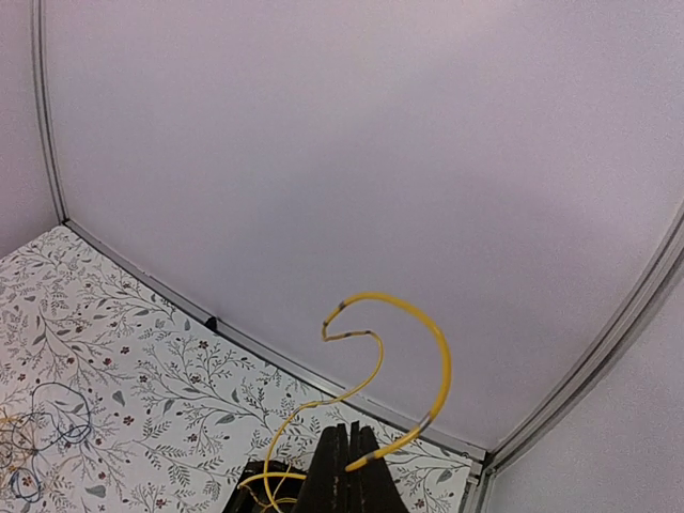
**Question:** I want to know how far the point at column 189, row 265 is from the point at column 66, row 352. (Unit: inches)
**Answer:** 11.5 inches

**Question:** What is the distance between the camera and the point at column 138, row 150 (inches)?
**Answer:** 21.8 inches

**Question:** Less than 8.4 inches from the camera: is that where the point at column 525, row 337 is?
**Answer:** no

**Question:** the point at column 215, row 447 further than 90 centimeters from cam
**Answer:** no

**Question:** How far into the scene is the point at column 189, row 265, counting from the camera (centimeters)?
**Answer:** 63.3 centimeters

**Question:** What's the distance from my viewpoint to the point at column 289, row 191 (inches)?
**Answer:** 17.8 inches

